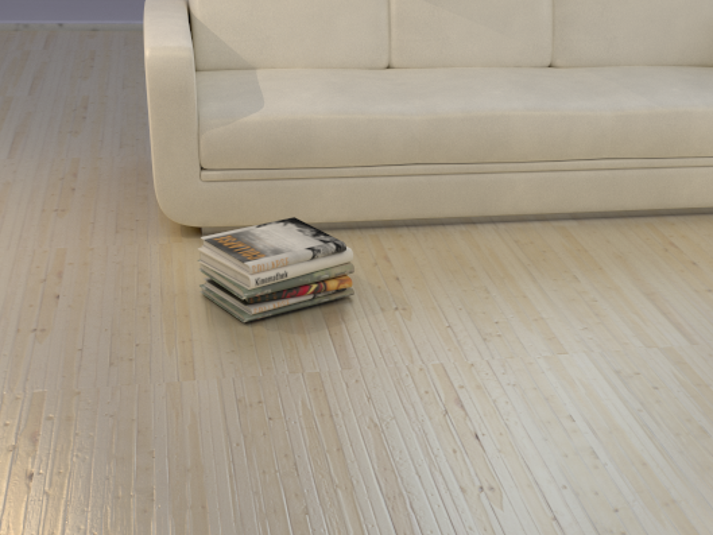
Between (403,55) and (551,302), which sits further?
(403,55)

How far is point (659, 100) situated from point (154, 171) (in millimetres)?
1575

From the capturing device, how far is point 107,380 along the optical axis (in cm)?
278

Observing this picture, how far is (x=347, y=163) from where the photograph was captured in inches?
142

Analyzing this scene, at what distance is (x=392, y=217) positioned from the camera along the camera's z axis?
146 inches

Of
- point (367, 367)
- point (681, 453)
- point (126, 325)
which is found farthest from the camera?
point (126, 325)

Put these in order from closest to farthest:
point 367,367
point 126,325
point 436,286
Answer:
1. point 367,367
2. point 126,325
3. point 436,286

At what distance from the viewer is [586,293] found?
3268 millimetres

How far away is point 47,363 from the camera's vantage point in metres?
2.86

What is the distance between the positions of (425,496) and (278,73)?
1990 mm

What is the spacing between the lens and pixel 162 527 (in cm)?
222

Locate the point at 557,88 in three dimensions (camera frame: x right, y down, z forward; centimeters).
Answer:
(65, -58, 386)

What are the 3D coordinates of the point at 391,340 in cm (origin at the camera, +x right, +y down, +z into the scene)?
(9, 18, 298)

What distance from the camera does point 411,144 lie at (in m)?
3.62

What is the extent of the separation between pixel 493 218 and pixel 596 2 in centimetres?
93

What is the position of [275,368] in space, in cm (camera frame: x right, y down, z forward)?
(-19, 24, 283)

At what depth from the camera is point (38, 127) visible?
4.73 metres

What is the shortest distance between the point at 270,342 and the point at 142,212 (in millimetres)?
1053

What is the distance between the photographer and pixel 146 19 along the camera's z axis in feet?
12.3

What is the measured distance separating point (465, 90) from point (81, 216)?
1.25 metres

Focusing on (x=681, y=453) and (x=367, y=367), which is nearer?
(x=681, y=453)

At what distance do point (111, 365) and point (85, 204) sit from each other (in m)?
1.18

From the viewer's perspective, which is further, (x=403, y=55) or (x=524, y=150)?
(x=403, y=55)
